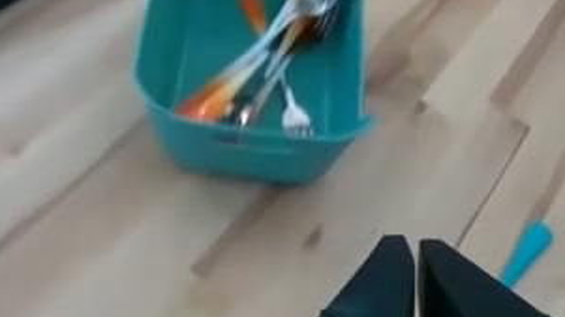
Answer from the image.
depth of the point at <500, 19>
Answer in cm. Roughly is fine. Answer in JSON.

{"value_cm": 54}

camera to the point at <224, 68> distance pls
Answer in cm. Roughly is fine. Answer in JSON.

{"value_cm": 46}

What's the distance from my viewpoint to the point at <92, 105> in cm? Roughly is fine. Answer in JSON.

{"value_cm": 43}

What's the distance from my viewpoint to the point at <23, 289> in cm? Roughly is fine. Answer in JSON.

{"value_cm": 36}

